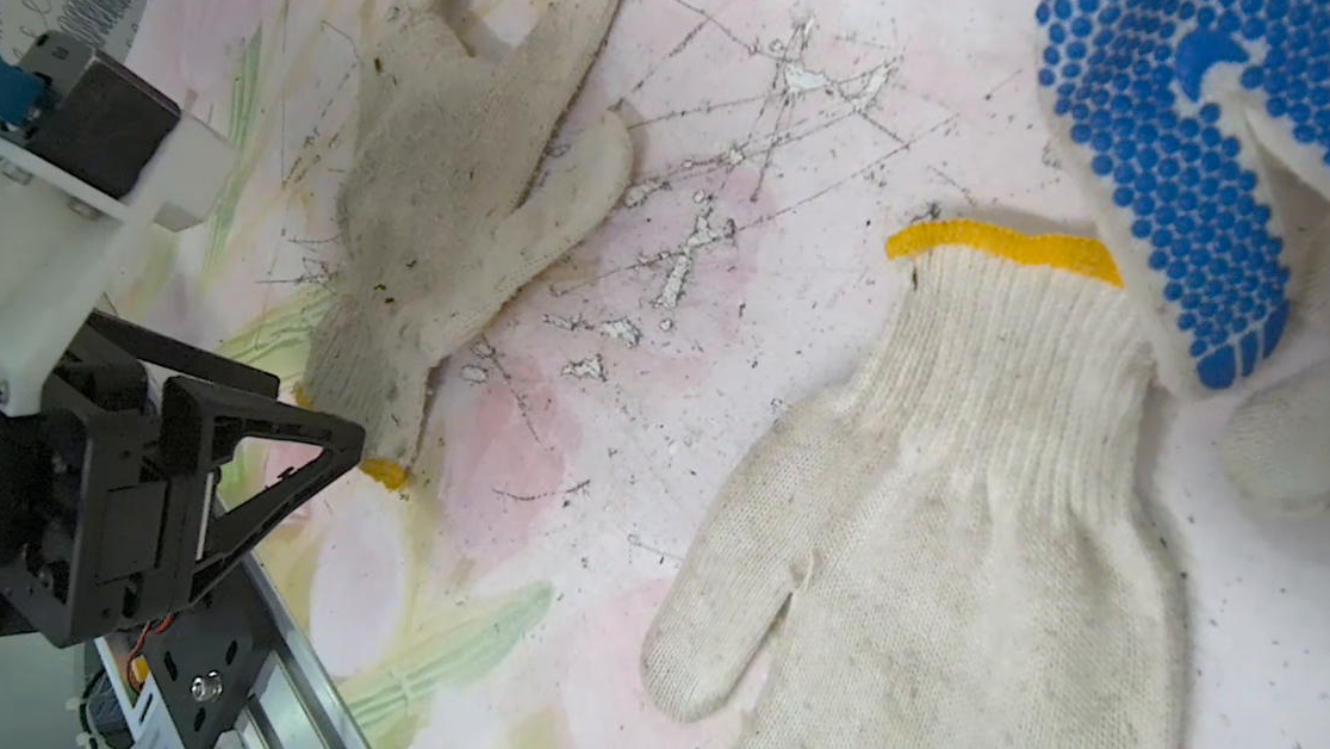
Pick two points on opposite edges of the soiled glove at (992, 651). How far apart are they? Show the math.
True span ≈ 14.9 cm
Endpoints: (646, 683), (1181, 635)
Span in the image = sqrt((1181 - 646)^2 + (683 - 635)^2) = 537 px
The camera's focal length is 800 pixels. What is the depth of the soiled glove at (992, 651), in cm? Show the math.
Depth = focal length * true span / span in the image = 800 * 14.9 / 537 = 22.2 cm
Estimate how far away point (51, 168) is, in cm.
21.2
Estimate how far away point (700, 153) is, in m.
0.267
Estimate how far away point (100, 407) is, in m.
0.232
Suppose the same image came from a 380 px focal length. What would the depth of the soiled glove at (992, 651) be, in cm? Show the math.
Depth = focal length * true span / span in the image = 380 * 14.9 / 537 = 10.5 cm
